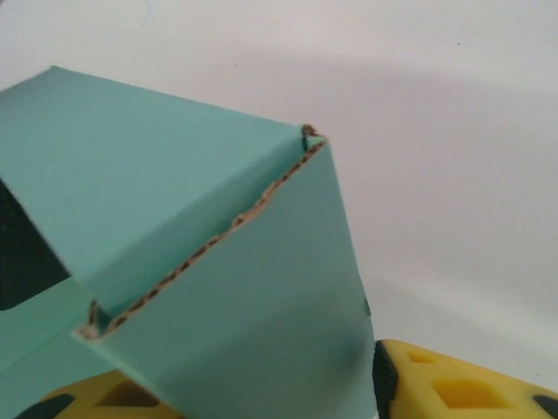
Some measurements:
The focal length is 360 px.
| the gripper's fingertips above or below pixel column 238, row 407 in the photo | above |
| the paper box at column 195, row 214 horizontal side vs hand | left |
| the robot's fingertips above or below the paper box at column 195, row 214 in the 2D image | below |
